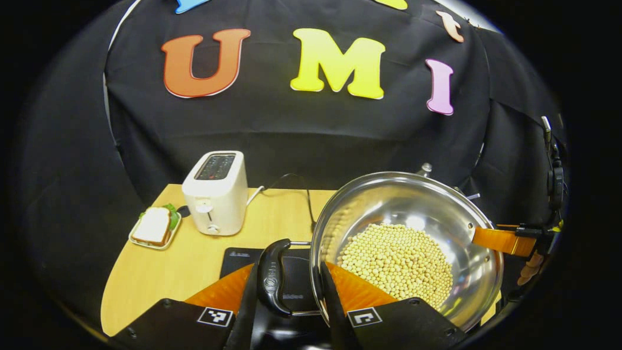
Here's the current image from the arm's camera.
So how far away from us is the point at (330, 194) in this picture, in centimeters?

about 63.4 centimeters

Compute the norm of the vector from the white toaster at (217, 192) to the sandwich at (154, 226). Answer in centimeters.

about 21.0 centimeters

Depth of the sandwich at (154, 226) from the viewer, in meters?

about 0.317 meters

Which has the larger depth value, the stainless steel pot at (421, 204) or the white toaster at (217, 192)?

the white toaster

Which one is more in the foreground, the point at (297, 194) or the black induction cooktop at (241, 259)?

the black induction cooktop at (241, 259)

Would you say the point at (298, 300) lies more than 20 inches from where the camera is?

no

